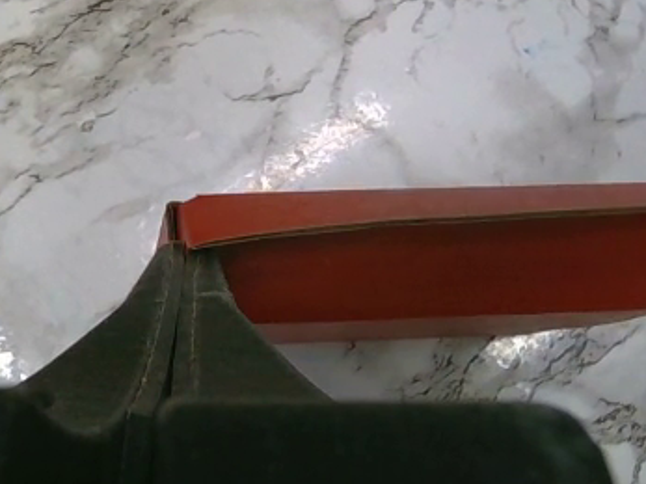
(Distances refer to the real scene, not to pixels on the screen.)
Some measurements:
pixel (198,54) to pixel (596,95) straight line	15.2 centimetres
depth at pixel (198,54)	24.8 centimetres
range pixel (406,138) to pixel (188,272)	15.1 centimetres
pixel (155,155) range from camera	23.6 centimetres
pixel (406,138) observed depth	26.2 centimetres
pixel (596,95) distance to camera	28.8 centimetres
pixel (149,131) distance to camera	23.8 centimetres
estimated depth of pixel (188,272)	12.7 centimetres
